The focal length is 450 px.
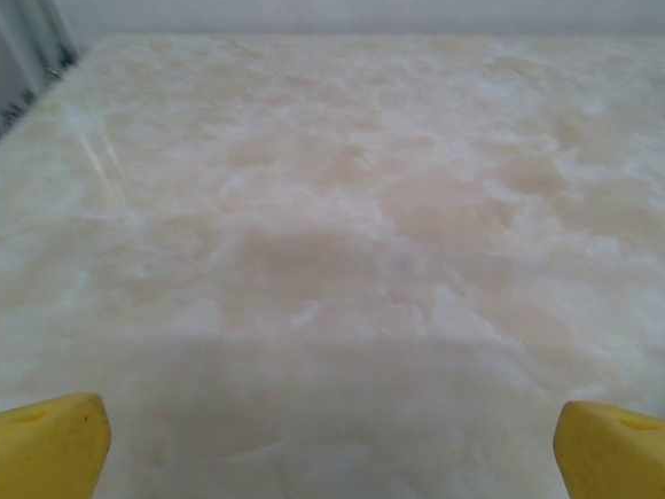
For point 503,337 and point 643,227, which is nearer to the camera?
point 503,337

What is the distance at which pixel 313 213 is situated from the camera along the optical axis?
9.89 inches

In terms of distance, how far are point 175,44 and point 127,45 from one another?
4.5 cm

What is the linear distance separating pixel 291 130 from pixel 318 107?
0.034 m

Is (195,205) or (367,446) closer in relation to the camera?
(367,446)

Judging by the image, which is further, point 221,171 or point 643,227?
point 221,171

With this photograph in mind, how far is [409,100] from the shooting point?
33.1cm

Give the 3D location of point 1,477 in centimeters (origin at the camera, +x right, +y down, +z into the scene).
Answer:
(-4.9, 3.4, 6.5)

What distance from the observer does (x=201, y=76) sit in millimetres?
366

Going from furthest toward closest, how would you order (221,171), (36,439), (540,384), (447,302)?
1. (221,171)
2. (447,302)
3. (540,384)
4. (36,439)

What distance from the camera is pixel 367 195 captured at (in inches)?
10.24

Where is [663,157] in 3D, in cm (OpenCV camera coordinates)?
(20.4, -5.6, 27.7)

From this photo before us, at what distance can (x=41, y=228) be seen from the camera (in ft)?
0.816

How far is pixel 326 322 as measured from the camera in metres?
0.202

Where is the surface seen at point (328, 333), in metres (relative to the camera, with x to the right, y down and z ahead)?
(-0.002, 0.037, 0.198)

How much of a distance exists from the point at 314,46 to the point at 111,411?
13.18 inches

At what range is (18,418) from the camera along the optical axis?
78 millimetres

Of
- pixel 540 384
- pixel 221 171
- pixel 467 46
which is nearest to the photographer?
pixel 540 384

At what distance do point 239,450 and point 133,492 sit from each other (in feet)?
0.126

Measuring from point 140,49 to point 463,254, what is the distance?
13.68 inches

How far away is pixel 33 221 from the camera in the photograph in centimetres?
25.3

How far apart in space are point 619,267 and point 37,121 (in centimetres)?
38.7

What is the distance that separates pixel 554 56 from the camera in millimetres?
373
